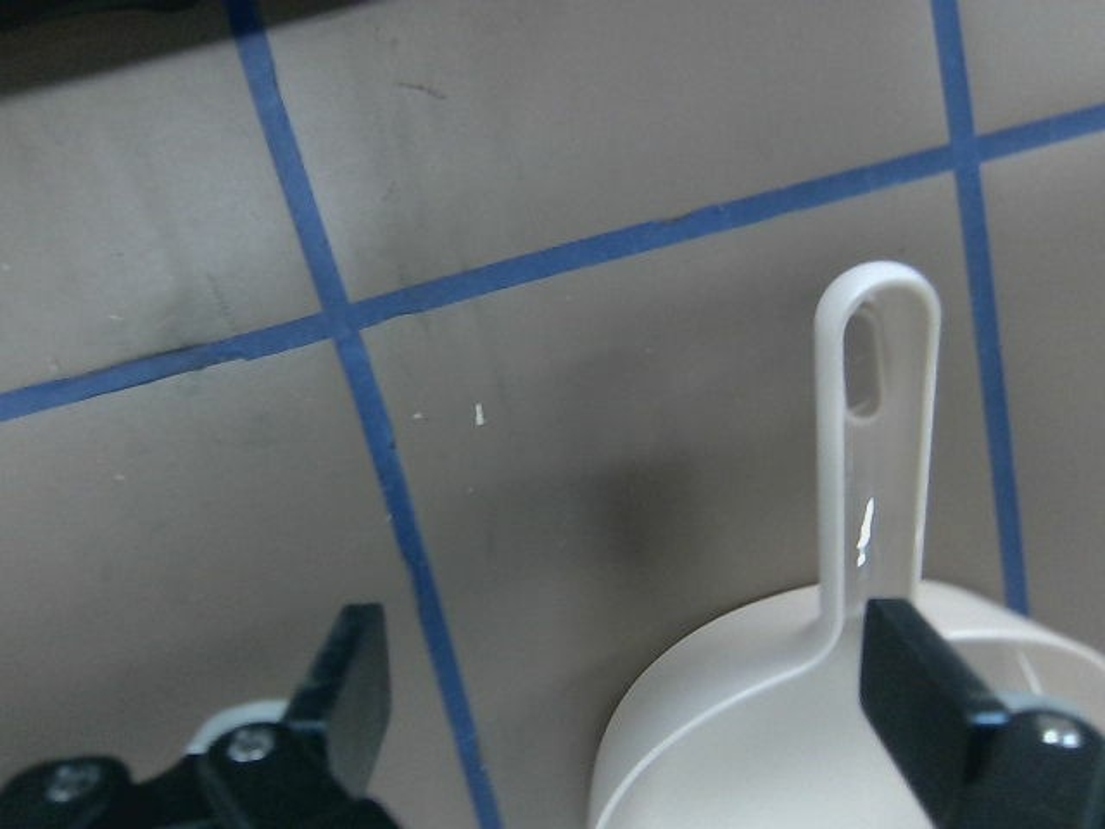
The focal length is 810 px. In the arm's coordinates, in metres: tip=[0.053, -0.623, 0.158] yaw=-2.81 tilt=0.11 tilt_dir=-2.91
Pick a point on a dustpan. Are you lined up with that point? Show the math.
Dustpan: pixel (743, 733)
Where the gripper would land: (561, 427)
Offset right in the picture ~ 0.074 m
Offset up in the picture ~ -0.135 m
Picture right, in the arm's axes = (cos(yaw), sin(yaw)) = (cos(-2.81), sin(-2.81)) = (-0.946, -0.326)
Picture up, in the arm's axes = (-sin(yaw), cos(yaw)) = (0.326, -0.946)
Move = offset right * picture right + offset up * picture up = 0.074 * (-0.946, -0.326) + (-0.135) * (0.326, -0.946) = (-0.114, 0.104) m
Target = tip + move = (0.053, -0.623) + (-0.114, 0.104) = (-0.061, -0.519) m
Length of the move = sqrt((-0.114)**2 + 0.104**2) = 0.154 m
Lined up (within 0.02 m)? 0.154 >= 0.02, so no
